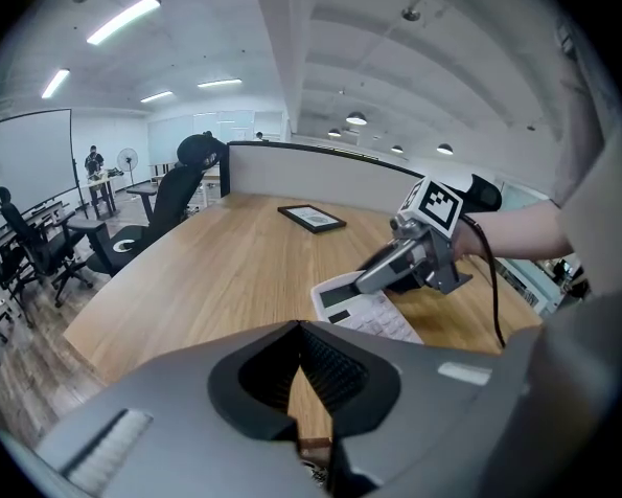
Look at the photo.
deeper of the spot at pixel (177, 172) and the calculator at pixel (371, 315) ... the spot at pixel (177, 172)
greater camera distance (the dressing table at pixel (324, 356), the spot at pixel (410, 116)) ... not visible
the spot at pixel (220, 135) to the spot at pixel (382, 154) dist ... 6.6 m
